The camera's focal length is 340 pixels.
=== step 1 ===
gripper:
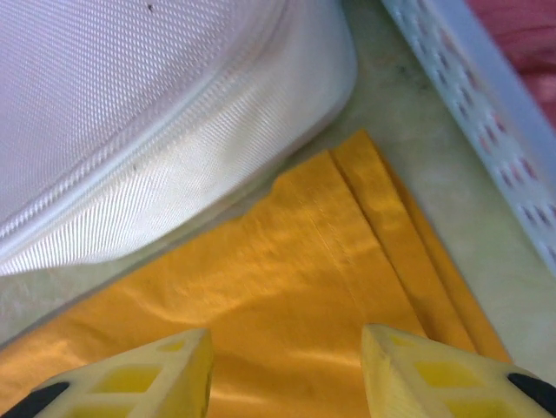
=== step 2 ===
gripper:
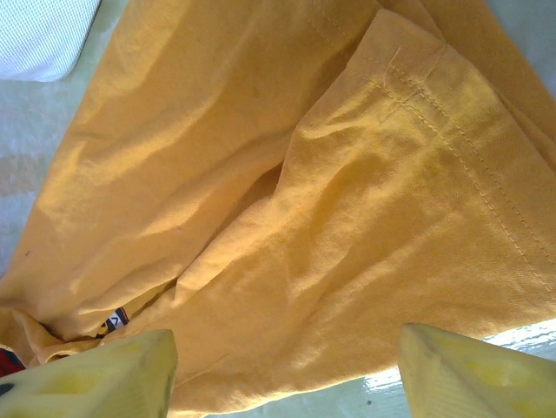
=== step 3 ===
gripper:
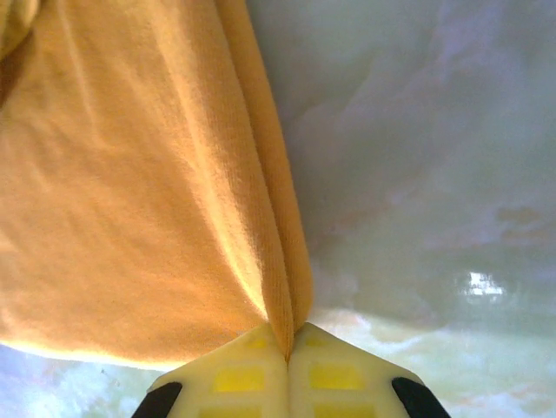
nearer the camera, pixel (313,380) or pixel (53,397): Pixel (313,380).
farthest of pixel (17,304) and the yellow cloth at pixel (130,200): Pixel (17,304).
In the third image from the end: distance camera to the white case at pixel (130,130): 9.8cm.
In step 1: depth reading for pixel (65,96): 10.8cm.
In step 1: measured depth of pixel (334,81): 13.4cm.
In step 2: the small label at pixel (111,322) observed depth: 31.6cm.
